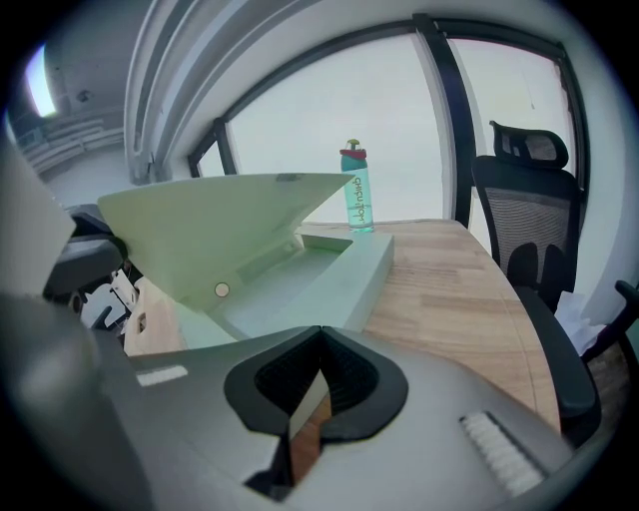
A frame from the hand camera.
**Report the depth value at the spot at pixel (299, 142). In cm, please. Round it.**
85 cm or so.

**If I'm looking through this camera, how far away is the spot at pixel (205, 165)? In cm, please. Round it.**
138 cm.

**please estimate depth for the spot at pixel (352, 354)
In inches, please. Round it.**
The depth is 3 in.

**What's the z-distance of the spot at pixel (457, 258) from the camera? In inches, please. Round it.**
I'd estimate 9 in.

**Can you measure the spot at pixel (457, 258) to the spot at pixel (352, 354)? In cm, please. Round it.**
approx 31 cm

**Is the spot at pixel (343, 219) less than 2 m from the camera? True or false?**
True

